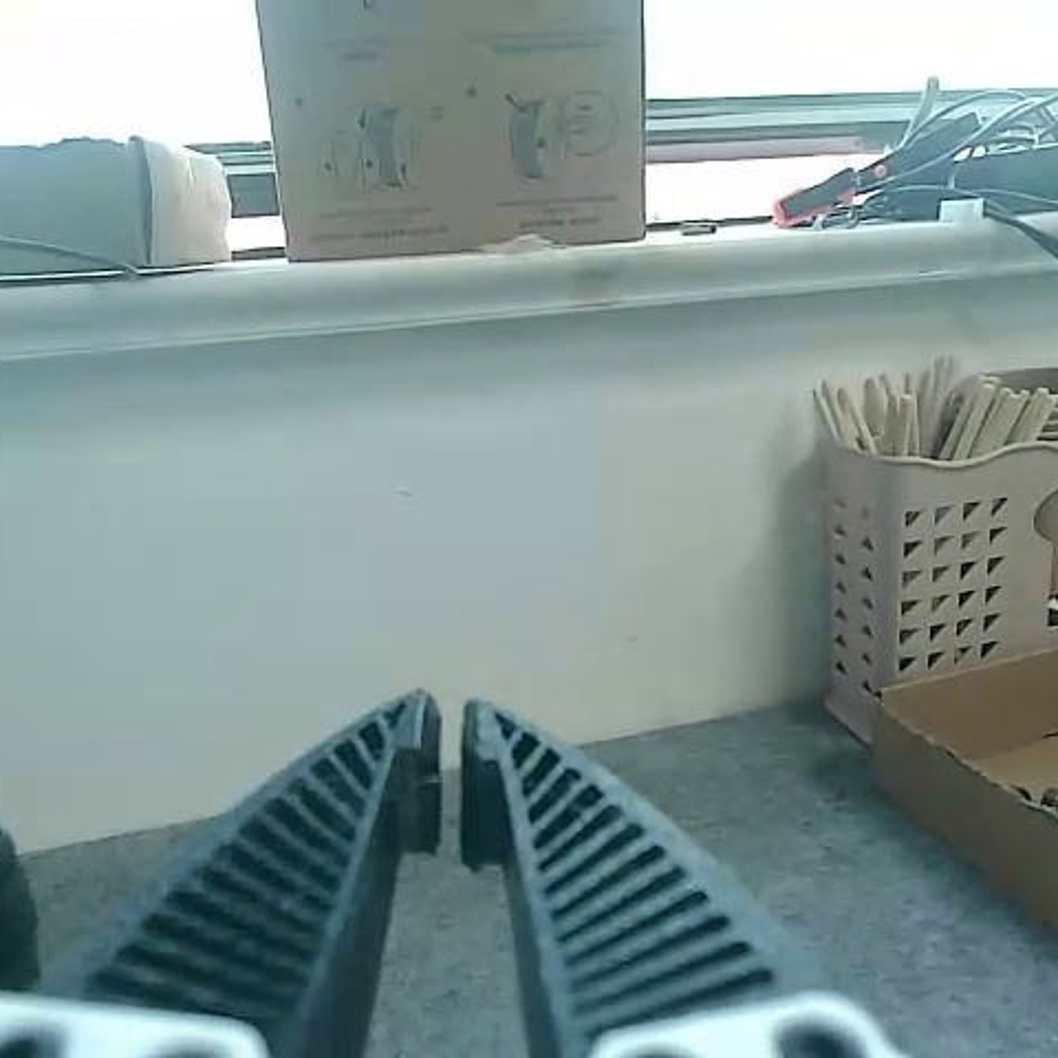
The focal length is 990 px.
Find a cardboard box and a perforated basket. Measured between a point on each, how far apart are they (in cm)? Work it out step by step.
Cardboard box: pixel (439, 126), depth ~ 43.1 cm
Perforated basket: pixel (940, 549), depth ~ 51.4 cm
Gap in the image plane ~ 31.2 cm
Depth gap = 51.4 - 43.1 = 8.3 cm
Distance = sqrt(gap in the image plane**2 + depth gap**2) = sqrt(31.2**2 + 8.3**2) = 32.3 cm
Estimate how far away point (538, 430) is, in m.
0.51
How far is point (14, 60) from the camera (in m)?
0.51
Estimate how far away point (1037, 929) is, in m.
0.40
